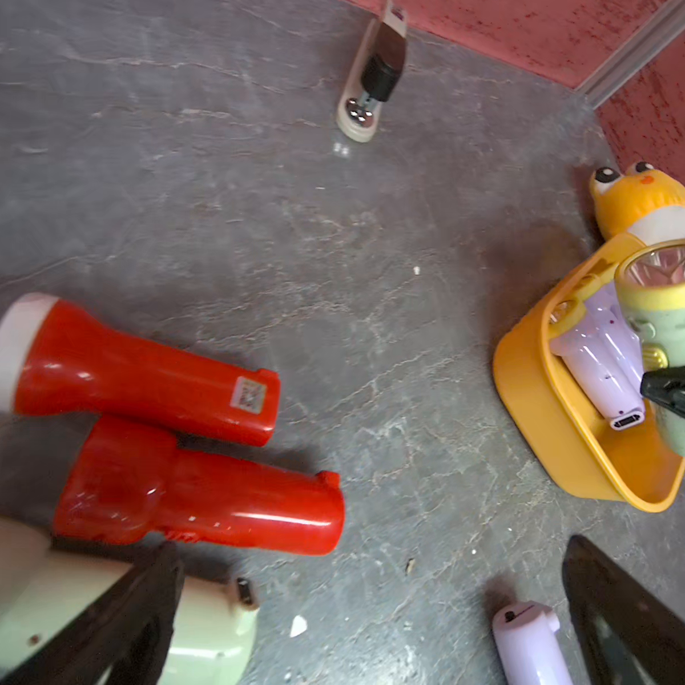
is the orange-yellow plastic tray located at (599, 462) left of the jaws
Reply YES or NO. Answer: NO
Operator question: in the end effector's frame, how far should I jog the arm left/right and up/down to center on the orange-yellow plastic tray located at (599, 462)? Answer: 15.4 centimeters to the right / 10.0 centimeters down
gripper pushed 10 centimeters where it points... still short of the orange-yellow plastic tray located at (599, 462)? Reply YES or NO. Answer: YES
